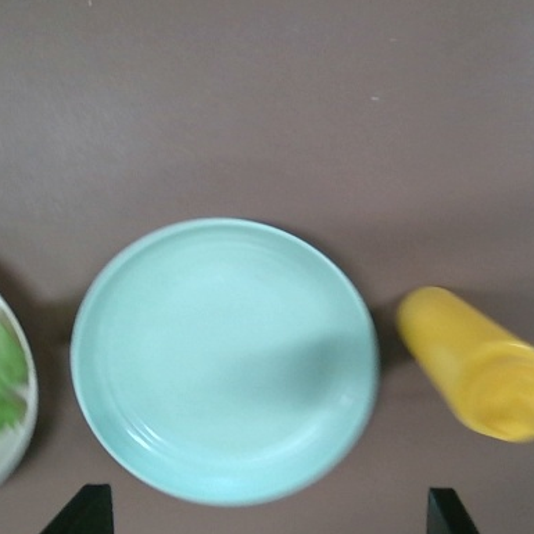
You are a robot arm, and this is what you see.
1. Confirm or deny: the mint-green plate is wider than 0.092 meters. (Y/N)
Y
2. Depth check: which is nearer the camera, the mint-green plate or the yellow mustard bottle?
the yellow mustard bottle
